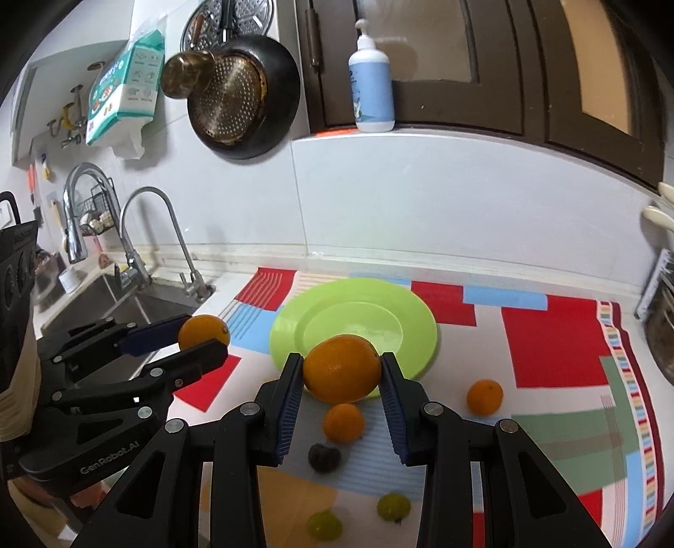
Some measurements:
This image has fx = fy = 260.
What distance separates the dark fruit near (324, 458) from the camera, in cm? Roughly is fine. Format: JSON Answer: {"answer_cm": 19}
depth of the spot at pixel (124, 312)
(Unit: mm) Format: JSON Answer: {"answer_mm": 490}
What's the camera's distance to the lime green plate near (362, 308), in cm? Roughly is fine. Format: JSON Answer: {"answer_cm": 38}
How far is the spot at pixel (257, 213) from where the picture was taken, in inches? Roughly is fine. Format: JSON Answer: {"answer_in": 18}
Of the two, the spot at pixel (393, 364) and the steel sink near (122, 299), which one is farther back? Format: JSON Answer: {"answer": "steel sink near (122, 299)"}
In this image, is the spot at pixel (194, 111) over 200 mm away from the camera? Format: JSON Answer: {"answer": true}
